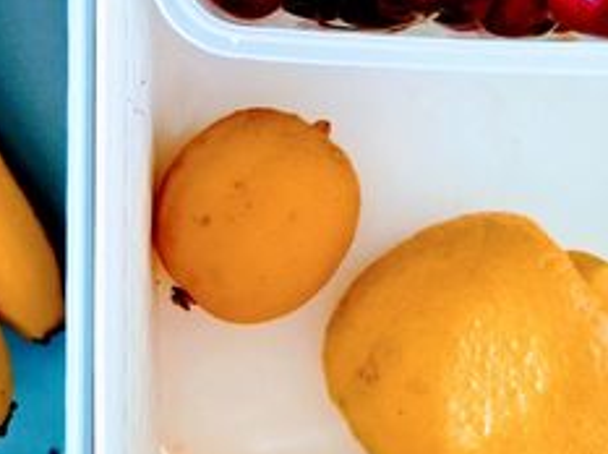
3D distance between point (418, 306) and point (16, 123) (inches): 4
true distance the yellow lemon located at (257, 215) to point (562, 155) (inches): 4
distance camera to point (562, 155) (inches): 22
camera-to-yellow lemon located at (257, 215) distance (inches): 20
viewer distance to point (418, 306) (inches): 21
